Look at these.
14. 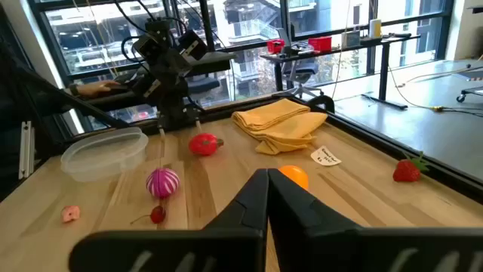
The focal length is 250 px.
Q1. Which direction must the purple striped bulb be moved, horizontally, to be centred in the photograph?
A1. Right.

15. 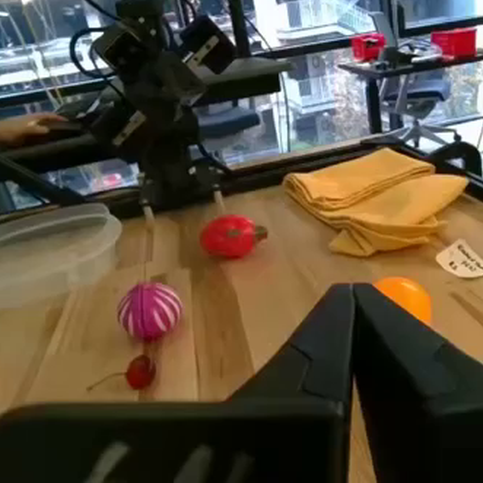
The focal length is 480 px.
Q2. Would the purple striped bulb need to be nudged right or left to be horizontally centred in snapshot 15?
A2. Right.

